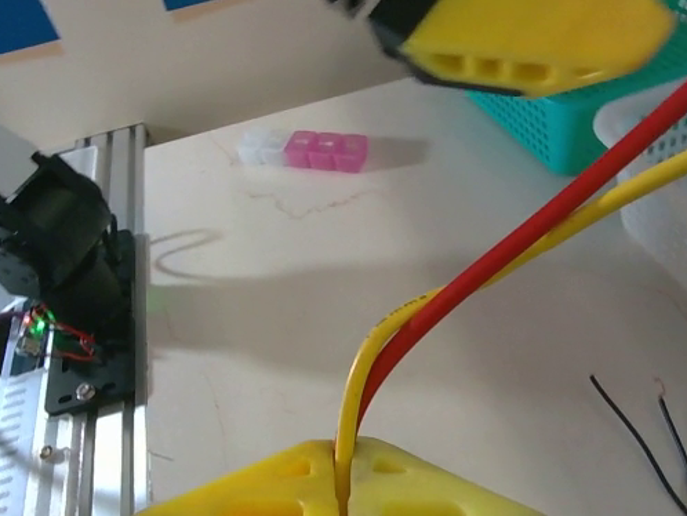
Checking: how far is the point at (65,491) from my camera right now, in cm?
It's 37.4 cm away.
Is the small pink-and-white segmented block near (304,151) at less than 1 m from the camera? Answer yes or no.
yes
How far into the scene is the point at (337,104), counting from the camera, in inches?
26.6 in.
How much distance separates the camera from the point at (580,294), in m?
Around 0.431 m.
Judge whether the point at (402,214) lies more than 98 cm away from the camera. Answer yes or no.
no
